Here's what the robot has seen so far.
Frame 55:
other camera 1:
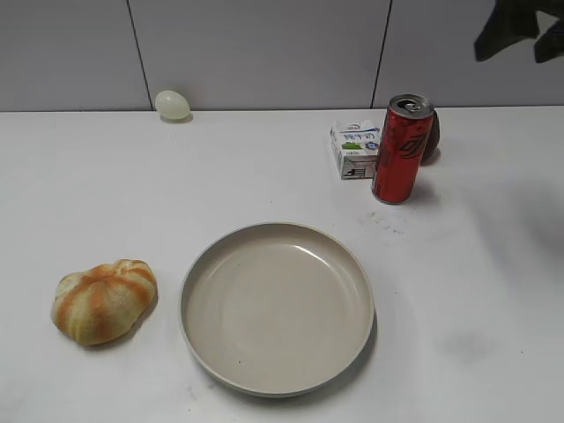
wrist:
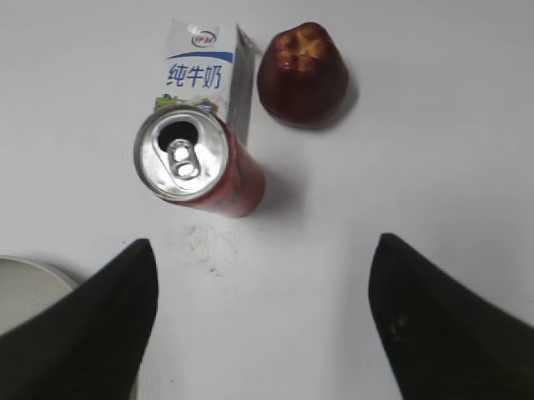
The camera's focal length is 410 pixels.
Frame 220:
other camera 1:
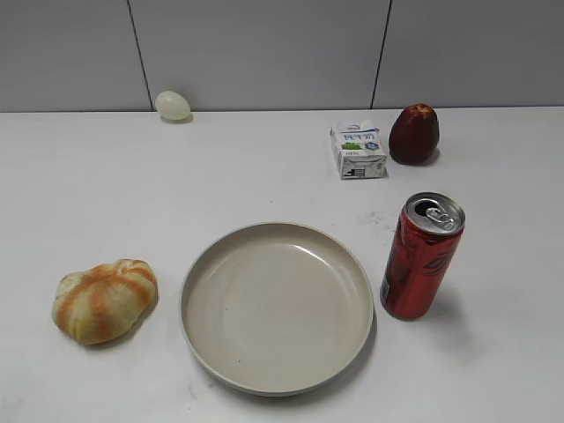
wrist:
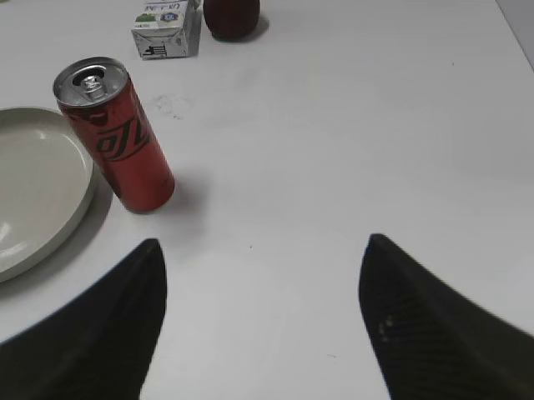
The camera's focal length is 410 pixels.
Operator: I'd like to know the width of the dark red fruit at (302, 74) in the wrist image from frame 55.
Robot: The dark red fruit at (302, 74) in the wrist image from frame 55: about 69mm.
